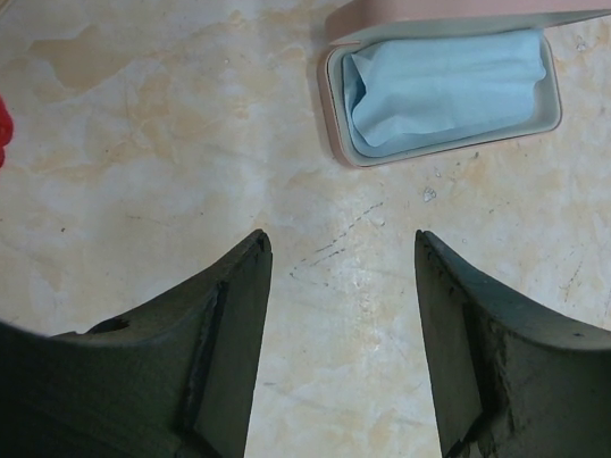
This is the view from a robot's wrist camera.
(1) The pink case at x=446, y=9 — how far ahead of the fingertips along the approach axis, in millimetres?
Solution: Close to 95 millimetres.
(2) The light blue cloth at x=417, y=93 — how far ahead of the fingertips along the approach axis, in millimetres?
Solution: Close to 134 millimetres.
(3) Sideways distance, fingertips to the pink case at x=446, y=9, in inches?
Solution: Probably 1.7 inches right.
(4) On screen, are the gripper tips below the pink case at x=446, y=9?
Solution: Yes.
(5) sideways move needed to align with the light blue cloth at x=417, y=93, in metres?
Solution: Estimate: 0.044 metres right.
